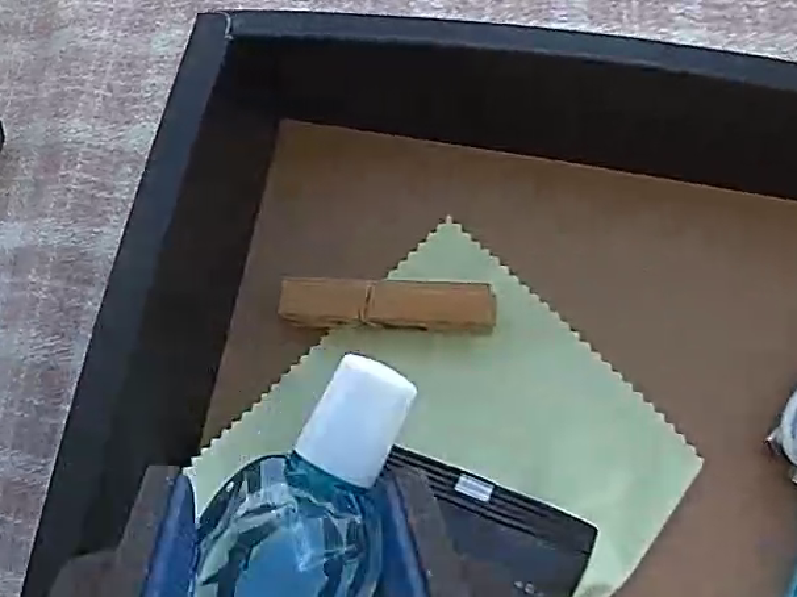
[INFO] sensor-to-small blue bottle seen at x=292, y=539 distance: 0.12 m.
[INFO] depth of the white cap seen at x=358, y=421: 0.12 m.
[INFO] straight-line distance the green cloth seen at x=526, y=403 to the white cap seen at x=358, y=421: 0.11 m.
